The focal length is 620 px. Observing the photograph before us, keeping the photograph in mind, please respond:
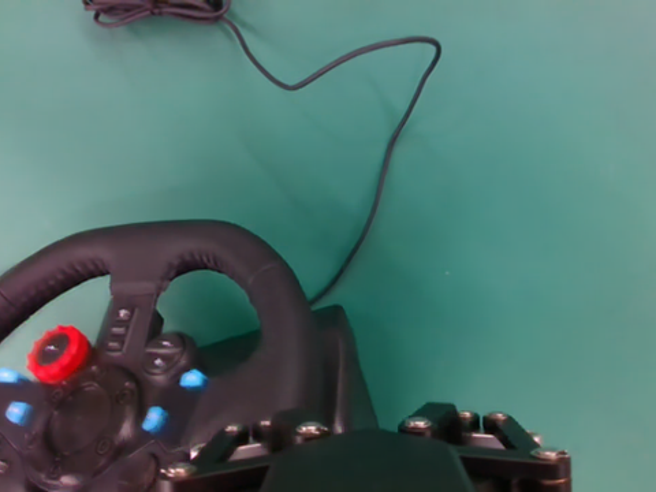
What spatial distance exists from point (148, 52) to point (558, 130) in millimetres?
315

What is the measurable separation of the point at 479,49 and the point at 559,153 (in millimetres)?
96

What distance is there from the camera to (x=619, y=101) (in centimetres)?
43.0

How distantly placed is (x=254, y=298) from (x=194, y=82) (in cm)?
23.8

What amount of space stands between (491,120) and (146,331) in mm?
278

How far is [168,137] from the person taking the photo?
1.615 ft

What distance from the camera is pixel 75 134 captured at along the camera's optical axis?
50.6 cm

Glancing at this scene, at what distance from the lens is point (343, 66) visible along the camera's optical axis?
463 millimetres

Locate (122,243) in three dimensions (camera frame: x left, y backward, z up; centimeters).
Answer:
(12.2, -37.8, 0.1)

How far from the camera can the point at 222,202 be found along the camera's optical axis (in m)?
0.489

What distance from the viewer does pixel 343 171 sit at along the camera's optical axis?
470 mm

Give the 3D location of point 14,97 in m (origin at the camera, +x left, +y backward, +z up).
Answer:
(0.249, -0.512, 0.118)

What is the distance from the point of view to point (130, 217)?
50.3 centimetres

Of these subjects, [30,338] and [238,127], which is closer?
[238,127]

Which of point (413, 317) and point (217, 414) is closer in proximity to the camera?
point (217, 414)

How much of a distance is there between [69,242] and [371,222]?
0.677ft

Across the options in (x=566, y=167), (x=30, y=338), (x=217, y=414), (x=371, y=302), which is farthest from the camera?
(x=30, y=338)

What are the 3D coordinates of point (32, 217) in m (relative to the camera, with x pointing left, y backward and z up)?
(0.238, -0.518, 0.022)

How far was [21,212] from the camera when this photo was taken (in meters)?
0.520

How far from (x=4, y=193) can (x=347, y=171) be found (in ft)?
0.921

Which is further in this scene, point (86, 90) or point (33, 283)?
point (86, 90)

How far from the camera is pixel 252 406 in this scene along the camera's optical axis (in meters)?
0.283

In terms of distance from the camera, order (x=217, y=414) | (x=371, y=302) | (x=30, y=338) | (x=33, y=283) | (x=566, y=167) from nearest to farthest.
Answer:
(x=217, y=414)
(x=33, y=283)
(x=566, y=167)
(x=371, y=302)
(x=30, y=338)
